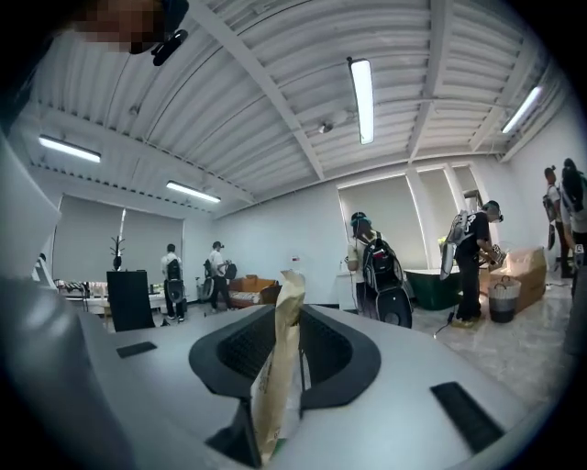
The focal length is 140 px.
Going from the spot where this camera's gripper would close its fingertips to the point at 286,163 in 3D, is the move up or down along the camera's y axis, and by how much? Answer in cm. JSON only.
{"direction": "up", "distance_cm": 144.2}

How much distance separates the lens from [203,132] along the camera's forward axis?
149.9 centimetres

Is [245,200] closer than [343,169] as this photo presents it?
No

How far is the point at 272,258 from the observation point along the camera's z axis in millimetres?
3294

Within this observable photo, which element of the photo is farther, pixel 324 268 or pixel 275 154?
pixel 324 268

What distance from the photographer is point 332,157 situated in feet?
7.82

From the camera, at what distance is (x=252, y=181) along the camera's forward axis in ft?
9.75

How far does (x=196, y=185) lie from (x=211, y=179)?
647 mm

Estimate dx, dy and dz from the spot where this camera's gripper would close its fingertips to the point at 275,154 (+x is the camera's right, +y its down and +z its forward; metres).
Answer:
(-0.254, -1.480, 2.129)

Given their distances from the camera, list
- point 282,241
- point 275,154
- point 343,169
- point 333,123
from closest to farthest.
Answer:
point 333,123, point 275,154, point 343,169, point 282,241

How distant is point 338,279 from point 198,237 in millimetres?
4101

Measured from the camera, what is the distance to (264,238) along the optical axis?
348.2 cm

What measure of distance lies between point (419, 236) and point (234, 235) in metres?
4.56

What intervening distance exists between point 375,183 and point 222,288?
13.682ft

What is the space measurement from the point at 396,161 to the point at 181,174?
4.14 metres

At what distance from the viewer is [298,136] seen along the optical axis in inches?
65.87

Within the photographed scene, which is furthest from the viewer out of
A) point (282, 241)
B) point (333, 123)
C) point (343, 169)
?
point (282, 241)

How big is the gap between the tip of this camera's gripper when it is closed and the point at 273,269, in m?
3.24

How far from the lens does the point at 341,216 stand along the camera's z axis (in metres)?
2.79

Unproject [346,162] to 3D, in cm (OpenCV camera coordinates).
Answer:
(114.7, -149.9, 255.6)

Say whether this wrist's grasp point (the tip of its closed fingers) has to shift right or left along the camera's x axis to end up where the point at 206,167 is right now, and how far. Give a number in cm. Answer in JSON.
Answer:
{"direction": "left", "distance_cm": 156.9}

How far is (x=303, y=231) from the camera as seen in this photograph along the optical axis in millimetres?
3083

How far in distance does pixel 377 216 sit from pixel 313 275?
5.939ft

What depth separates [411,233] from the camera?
2.21 m

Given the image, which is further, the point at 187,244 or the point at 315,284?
the point at 187,244

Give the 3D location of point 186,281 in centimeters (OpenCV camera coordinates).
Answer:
(-292.0, 128.4, 327.9)

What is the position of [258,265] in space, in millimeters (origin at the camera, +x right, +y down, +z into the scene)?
(-821, 764, 3439)
